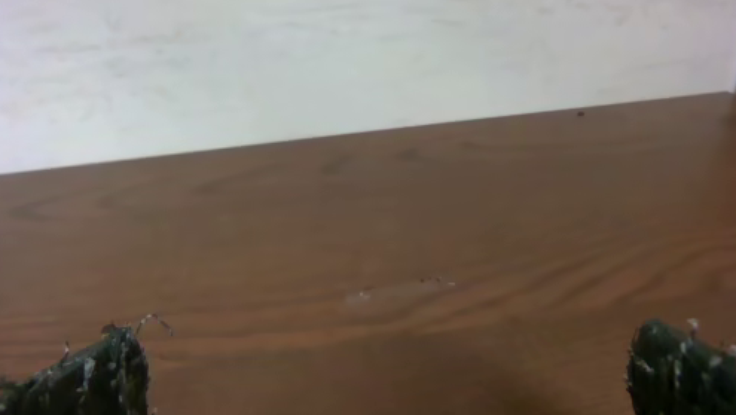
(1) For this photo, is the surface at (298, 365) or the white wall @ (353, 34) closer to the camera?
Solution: The surface at (298, 365)
